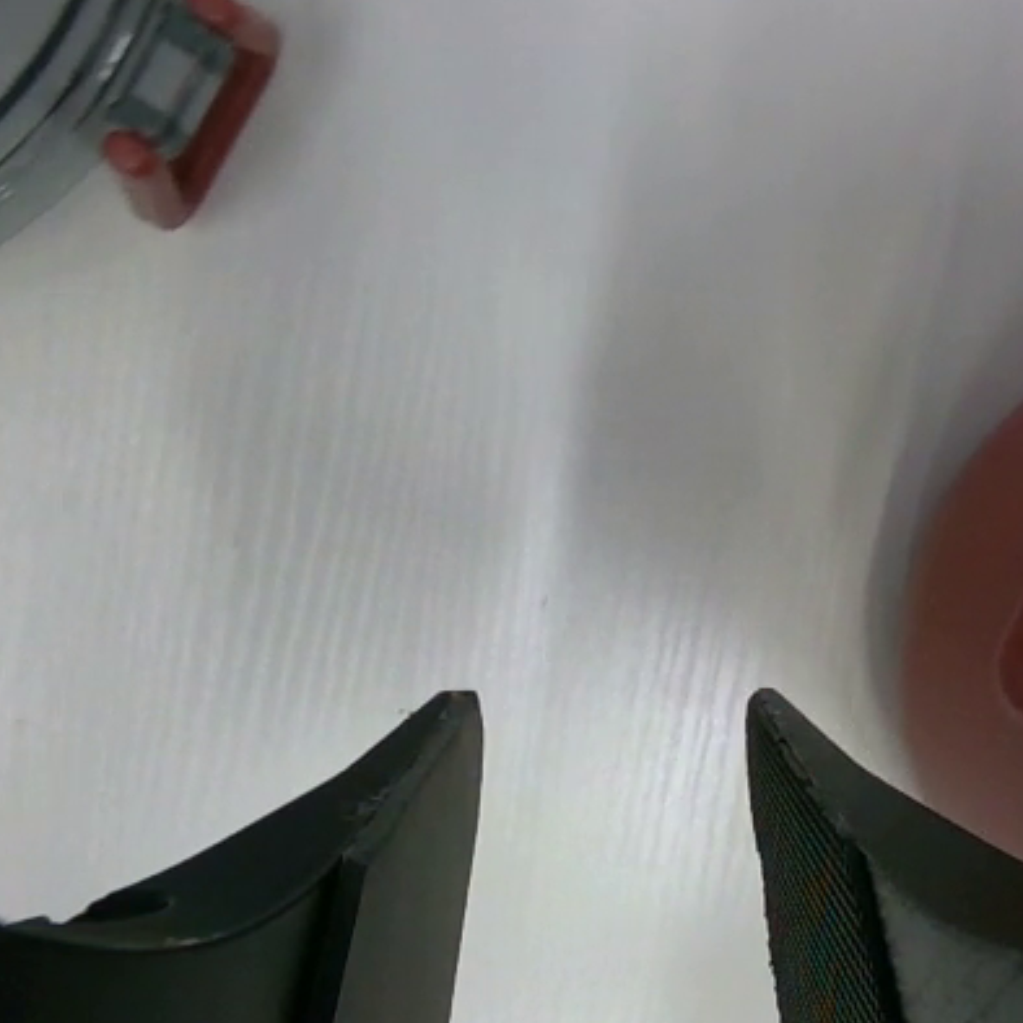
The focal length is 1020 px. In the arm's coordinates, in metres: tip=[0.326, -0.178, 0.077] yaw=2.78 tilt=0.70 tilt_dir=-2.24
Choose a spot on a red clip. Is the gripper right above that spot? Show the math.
Red clip: pixel (162, 188)
Going straight down, the gripper lands at: (535, 615)
Offset right in the image ≈ -0.060 m
Offset up in the image ≈ 0.078 m
Image right, in the arm's axes = (cos(yaw), sin(yaw)) = (cos(2.78), sin(2.78)) = (-0.935, 0.354)
Image up, in the arm's axes = (-sin(yaw), cos(yaw)) = (-0.354, -0.935)
Move = offset right * image right + offset up * image up = -0.060 * (-0.935, 0.354) + 0.078 * (-0.354, -0.935) = (0.028, -0.094) m
Goal = tip + move = (0.326, -0.178) + (0.028, -0.094) = (0.354, -0.272) m
Distance to move = sqrt(0.028^2 + (-0.094)^2) = 0.098 m
Lined up (within 0.02 m)? 0.098 >= 0.02, so no
